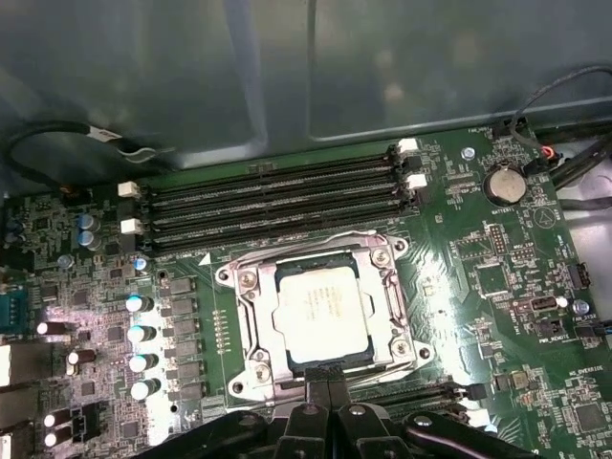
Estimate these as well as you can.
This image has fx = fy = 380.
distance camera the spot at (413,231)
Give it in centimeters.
20.6 centimetres

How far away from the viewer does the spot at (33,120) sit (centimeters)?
15.3 centimetres

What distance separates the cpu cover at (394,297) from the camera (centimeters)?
19.2 centimetres

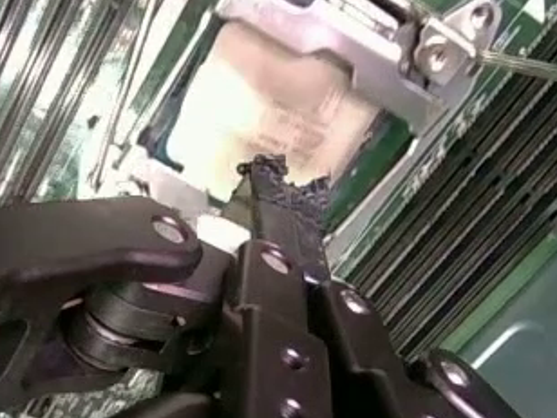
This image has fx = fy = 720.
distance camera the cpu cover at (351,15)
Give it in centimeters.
16.1 centimetres

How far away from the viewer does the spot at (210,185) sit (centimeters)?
18.4 centimetres

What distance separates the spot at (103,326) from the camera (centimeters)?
10.5 centimetres

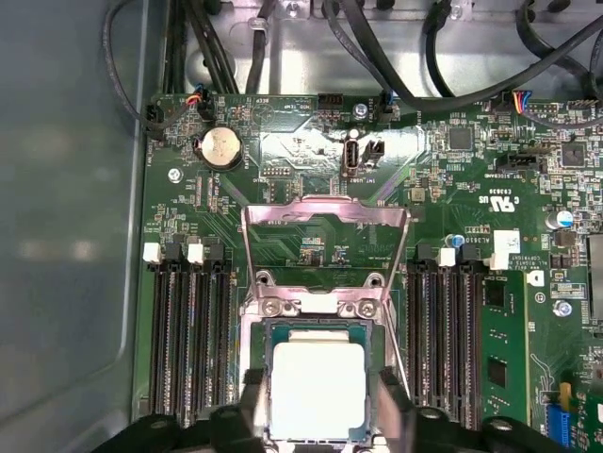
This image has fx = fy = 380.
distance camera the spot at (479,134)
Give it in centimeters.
19.3 centimetres

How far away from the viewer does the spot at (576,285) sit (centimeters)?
18.5 centimetres

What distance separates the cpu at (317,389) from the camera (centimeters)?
17.4 centimetres

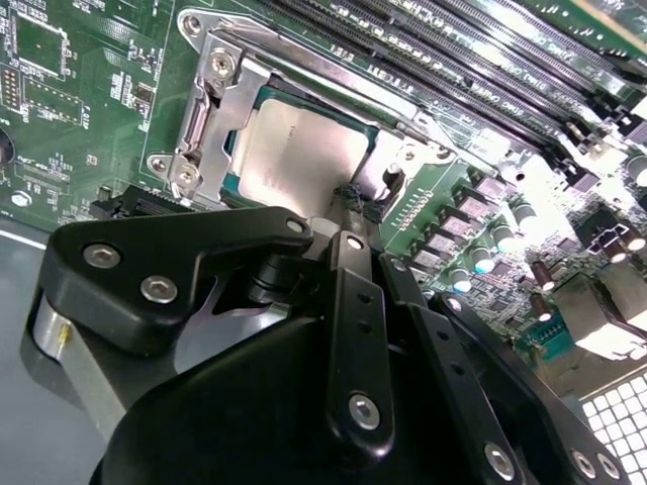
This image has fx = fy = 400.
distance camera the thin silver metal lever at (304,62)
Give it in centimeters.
12.7 centimetres

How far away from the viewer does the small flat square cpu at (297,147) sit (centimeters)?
13.9 centimetres

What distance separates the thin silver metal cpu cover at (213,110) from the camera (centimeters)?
13.6 centimetres

